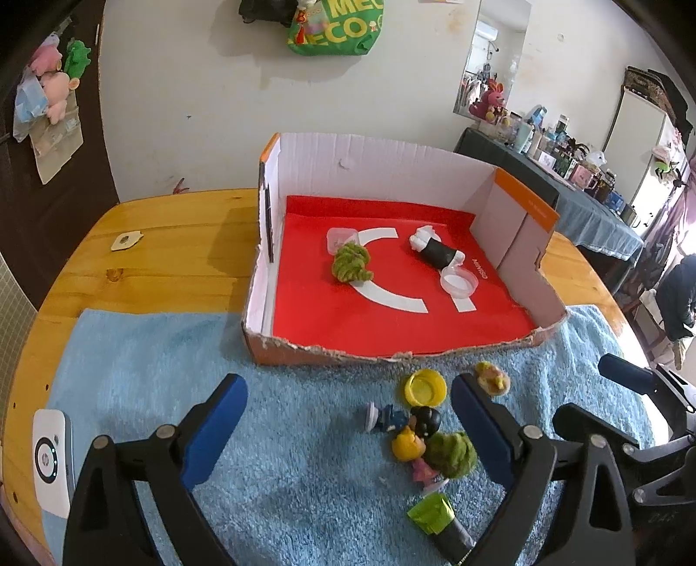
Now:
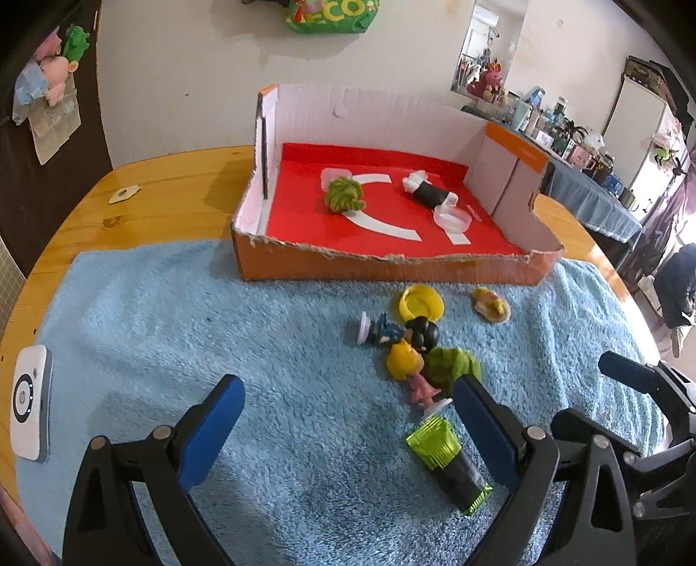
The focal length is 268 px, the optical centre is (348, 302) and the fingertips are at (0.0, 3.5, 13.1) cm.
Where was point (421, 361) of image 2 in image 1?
[423, 447]
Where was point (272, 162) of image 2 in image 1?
[277, 220]
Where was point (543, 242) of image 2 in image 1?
[547, 305]
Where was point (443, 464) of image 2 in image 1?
[437, 531]
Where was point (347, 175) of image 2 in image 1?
[353, 235]
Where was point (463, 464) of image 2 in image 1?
[455, 530]
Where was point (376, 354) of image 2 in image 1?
[383, 437]
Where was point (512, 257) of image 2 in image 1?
[515, 342]
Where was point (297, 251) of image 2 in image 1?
[308, 354]
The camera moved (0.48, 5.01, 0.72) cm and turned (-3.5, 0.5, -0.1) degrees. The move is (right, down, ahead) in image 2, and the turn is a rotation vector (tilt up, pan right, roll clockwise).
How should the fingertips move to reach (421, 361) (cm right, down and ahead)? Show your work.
In image 1: (423, 447)
Lens distortion: too large to triangulate
Estimated depth ≈ 14.6 cm
Right of the camera ≈ 4.1 cm
Down from the camera ≈ 3.4 cm
Offset = (right, down, depth) - fingertips = (4.1, 3.4, 14.6) - (0.0, 3.5, 13.1) = (4.1, -0.1, 1.5) cm
Would closing now pinch that exact spot? maybe
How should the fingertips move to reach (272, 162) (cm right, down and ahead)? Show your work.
In image 1: (277, 220)
Lens distortion: too large to triangulate
Estimated depth ≈ 26.4 cm
Right of the camera ≈ -8.5 cm
Down from the camera ≈ -15.7 cm
Offset = (right, down, depth) - fingertips = (-8.5, -15.7, 26.4) - (0.0, 3.5, 13.1) = (-8.5, -19.2, 13.3) cm
Would closing now pinch that exact spot? no
